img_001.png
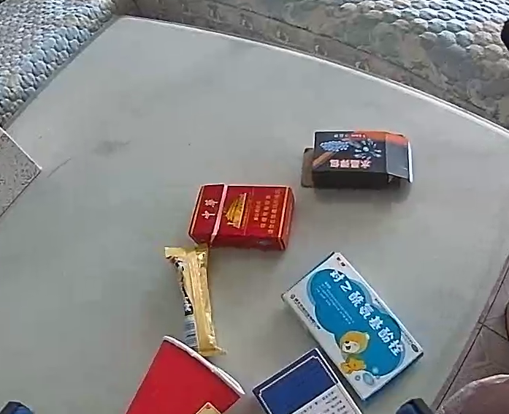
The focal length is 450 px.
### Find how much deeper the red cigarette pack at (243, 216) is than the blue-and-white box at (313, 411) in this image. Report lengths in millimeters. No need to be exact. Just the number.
102

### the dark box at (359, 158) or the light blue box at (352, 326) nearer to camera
light blue box

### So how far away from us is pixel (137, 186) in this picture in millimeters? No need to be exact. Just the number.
492

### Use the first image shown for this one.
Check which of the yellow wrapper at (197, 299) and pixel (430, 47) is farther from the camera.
pixel (430, 47)

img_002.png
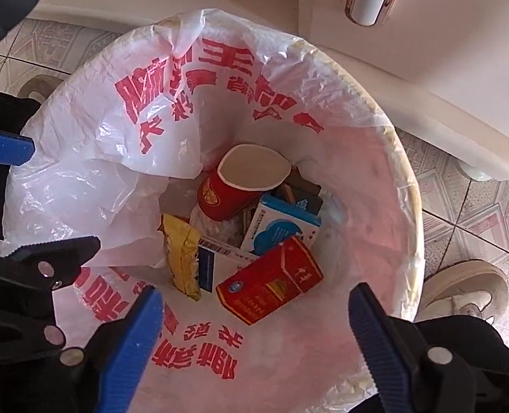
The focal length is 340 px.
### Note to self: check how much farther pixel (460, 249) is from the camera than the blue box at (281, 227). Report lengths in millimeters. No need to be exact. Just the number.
77

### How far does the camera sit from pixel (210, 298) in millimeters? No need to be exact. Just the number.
334

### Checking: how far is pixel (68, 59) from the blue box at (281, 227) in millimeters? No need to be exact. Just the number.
434

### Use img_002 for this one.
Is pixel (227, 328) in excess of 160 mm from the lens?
yep

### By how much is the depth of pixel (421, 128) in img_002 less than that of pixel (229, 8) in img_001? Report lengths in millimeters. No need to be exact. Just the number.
517

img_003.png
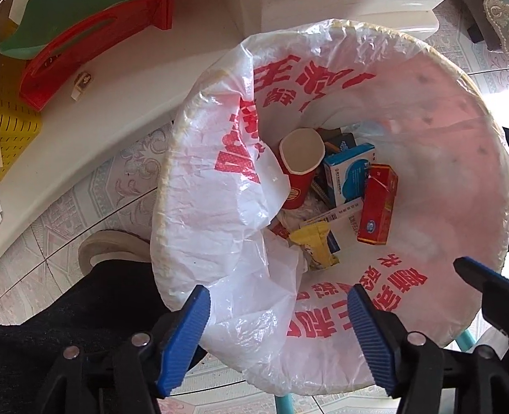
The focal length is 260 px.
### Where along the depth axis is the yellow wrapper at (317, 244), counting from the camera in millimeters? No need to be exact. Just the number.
255

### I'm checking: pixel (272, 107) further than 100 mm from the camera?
yep

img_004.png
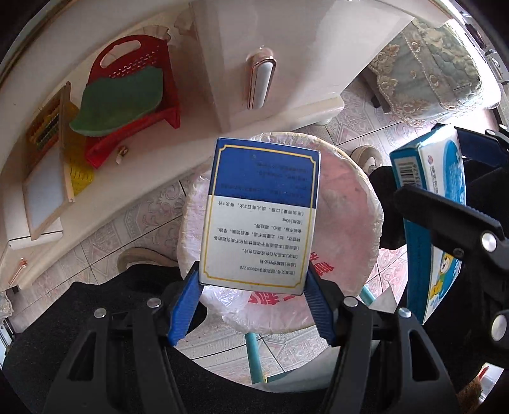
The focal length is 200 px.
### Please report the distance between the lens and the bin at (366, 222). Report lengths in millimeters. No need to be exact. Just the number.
232

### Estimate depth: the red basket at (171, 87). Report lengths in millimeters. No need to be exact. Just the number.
275

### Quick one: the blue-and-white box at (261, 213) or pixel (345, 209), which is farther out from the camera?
pixel (345, 209)

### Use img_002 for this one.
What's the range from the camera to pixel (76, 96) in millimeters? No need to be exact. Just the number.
170

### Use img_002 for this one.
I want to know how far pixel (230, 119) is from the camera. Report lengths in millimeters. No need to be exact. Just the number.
244

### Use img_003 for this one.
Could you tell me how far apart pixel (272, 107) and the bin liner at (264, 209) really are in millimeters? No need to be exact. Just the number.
80

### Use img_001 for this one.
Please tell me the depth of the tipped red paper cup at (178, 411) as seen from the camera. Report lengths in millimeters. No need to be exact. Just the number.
300

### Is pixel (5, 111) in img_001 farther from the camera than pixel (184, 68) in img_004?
yep

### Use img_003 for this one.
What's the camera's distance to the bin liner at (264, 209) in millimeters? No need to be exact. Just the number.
149

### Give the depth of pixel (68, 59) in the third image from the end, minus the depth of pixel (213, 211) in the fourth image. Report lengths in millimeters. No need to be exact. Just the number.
339

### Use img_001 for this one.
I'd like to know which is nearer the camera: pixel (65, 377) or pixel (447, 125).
pixel (65, 377)

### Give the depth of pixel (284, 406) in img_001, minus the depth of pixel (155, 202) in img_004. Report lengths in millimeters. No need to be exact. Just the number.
-129

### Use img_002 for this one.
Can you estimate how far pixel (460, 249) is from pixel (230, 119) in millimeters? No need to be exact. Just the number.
341

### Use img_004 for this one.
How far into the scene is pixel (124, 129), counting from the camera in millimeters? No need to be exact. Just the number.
220

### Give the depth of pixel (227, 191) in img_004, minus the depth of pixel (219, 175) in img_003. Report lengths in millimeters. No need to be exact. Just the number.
-23

